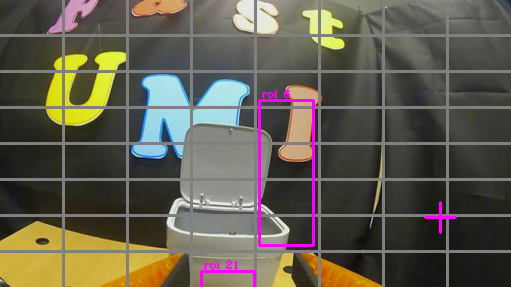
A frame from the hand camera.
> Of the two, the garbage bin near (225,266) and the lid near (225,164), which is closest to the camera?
The garbage bin
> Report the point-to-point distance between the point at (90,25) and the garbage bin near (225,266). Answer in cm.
~97.1 cm
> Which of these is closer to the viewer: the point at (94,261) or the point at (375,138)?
The point at (94,261)
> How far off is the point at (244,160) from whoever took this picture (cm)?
~47.4 cm
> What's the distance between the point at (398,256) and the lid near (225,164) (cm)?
~73.8 cm
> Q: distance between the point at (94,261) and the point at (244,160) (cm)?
~53.5 cm
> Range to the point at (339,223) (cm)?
~79.2 cm
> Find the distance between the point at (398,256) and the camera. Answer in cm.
~58.1 cm
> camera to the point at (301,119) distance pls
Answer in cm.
~76.1 cm
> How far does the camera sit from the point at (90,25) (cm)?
~53.5 cm
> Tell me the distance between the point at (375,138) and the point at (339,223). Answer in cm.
~41.8 cm
